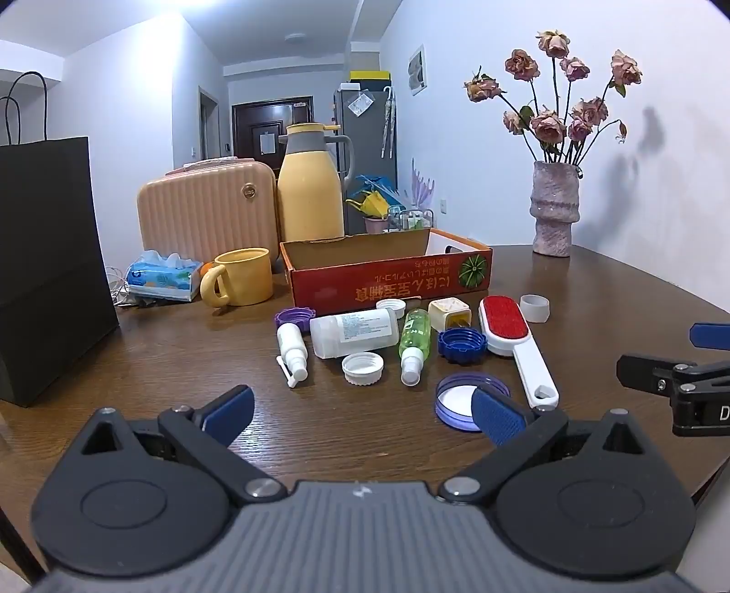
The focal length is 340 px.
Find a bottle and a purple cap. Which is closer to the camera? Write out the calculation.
Bottle: at (343, 334), depth ≈ 34.1 cm
Purple cap: at (292, 314), depth ≈ 46.4 cm
Depths: 34.1 < 46.4
Closer: bottle
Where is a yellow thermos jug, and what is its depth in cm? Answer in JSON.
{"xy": [310, 188], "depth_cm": 66.2}
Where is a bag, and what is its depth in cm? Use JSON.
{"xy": [206, 213], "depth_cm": 63.1}
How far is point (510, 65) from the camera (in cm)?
54.4
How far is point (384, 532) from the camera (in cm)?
4.7
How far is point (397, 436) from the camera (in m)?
0.26
